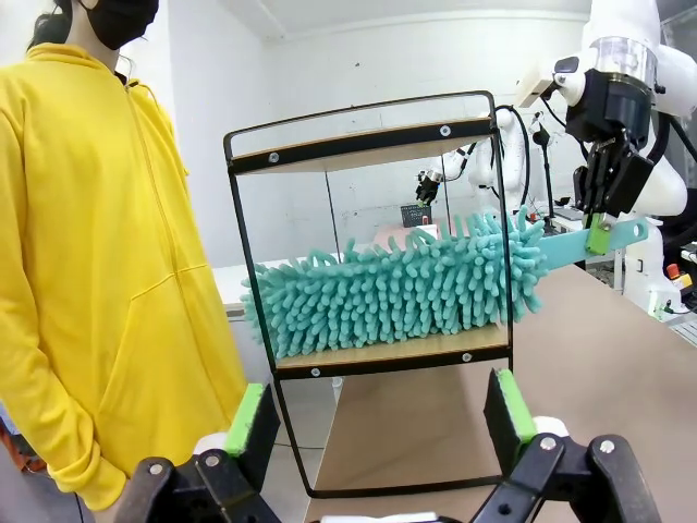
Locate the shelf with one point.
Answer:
(358, 147)

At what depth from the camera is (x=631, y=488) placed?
6.4 cm

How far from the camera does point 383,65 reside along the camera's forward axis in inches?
133.73

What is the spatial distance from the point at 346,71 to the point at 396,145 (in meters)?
3.606

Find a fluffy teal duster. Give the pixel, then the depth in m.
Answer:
[398,289], 0.337 m

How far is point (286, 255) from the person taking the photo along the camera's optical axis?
336.0cm

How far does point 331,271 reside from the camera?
1.131 ft

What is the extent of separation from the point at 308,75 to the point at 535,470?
3.871 m

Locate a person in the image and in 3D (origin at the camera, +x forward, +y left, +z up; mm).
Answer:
(98,252), at (419, 308, 19)

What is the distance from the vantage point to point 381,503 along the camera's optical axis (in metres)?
0.346

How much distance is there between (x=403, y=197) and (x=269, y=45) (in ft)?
6.572

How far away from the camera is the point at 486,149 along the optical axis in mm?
2534

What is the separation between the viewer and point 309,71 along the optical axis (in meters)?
3.434

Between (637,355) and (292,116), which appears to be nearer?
(637,355)

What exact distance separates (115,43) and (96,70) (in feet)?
0.199

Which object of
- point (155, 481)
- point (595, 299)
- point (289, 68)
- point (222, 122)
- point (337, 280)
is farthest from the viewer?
point (289, 68)

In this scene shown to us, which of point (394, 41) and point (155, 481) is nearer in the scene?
point (155, 481)

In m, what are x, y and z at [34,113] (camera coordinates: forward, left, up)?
(0.328, 0.365, 0.178)

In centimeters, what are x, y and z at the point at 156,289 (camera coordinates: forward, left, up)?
(49.7, 26.4, -3.0)

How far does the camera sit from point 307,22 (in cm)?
315.5
